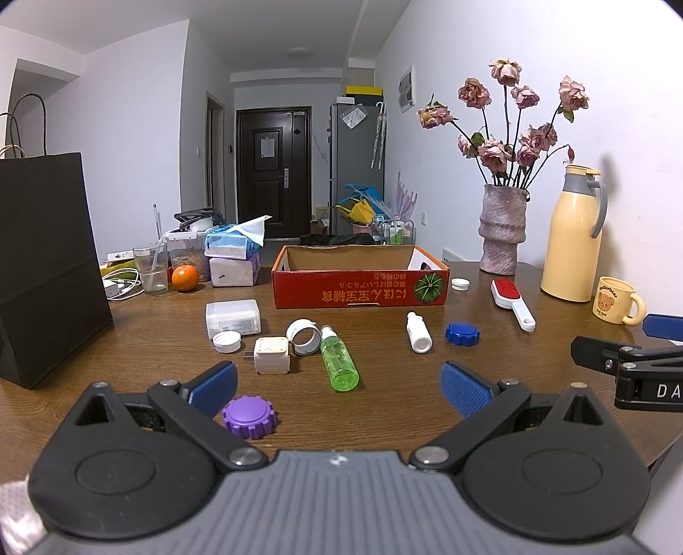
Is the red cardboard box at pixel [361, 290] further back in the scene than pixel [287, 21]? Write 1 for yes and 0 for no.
0

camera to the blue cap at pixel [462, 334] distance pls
45.1 cm

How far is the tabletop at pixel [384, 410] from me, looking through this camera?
32.3 cm

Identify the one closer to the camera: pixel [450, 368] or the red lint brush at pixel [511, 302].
Pixel [450, 368]

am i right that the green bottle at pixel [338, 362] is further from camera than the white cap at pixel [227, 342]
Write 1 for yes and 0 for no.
0

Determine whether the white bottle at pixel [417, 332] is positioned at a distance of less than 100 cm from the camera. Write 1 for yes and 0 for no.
1

